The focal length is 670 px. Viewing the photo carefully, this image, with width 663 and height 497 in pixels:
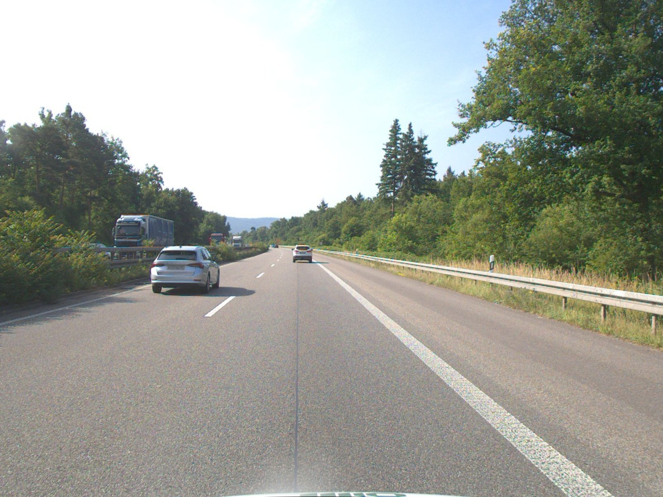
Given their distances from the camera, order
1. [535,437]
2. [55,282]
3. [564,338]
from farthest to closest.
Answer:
1. [55,282]
2. [564,338]
3. [535,437]

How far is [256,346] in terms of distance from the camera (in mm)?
10309

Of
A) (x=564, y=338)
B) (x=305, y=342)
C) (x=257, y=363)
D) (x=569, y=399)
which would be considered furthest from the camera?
(x=564, y=338)

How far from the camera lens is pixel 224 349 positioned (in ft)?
33.1

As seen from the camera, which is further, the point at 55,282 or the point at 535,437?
the point at 55,282

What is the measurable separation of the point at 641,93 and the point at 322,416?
30.6m

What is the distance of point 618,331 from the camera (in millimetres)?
12329

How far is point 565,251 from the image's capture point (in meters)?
47.5

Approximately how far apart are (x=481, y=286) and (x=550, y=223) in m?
28.8

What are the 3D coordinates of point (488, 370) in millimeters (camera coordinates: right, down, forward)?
(2032, 1506, 8724)

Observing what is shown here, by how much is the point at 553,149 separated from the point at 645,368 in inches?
1080

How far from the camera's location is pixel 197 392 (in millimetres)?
7063

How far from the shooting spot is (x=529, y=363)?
923 centimetres

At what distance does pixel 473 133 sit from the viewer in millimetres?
35833

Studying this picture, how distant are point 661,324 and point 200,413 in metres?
8.72

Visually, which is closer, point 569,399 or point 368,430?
point 368,430

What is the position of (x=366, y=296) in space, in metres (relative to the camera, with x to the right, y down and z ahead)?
(1.10, 1.46, 21.49)

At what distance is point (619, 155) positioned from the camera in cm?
2829

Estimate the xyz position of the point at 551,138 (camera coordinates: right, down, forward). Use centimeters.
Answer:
(1261, -598, 3858)

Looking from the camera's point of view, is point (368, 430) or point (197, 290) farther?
point (197, 290)

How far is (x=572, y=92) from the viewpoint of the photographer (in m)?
30.6

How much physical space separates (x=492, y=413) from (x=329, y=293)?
1623 centimetres

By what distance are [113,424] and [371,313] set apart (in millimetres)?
10580
